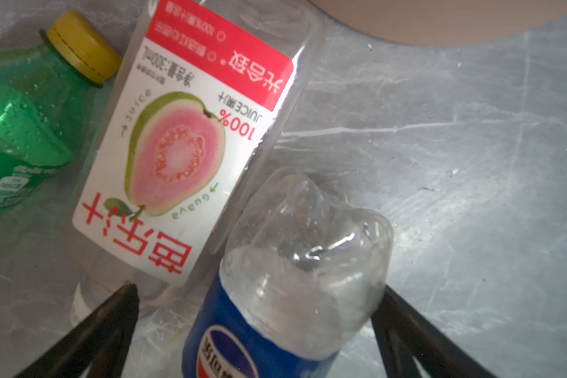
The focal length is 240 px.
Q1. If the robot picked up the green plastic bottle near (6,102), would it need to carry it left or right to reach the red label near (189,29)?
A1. right

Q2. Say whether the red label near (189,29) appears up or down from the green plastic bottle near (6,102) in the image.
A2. up

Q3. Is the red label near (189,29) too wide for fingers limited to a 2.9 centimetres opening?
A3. no

